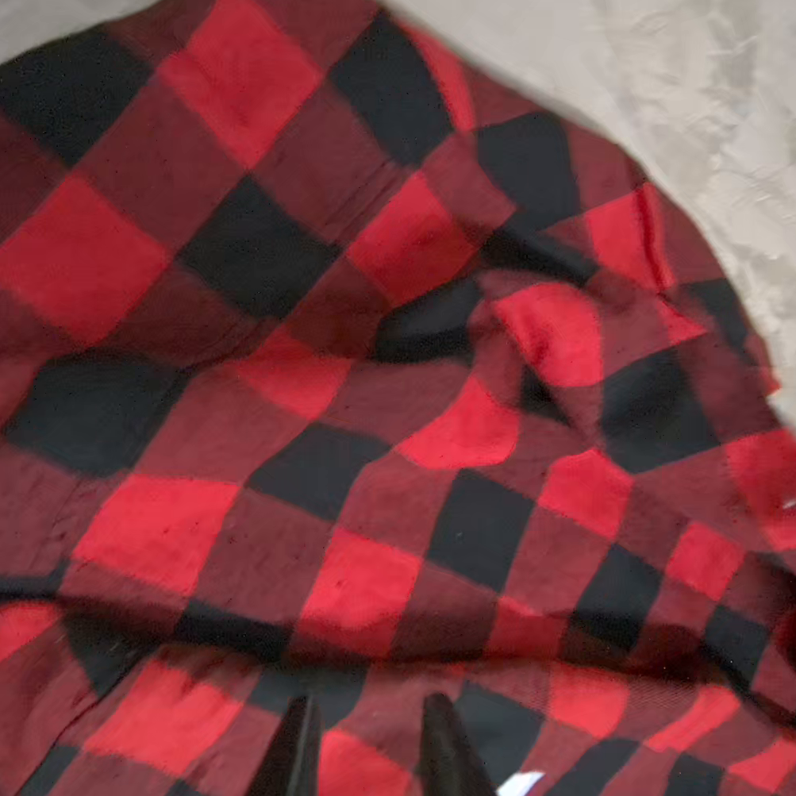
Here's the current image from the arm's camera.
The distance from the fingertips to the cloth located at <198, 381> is 10.1 cm.
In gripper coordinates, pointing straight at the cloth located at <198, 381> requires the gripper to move up.
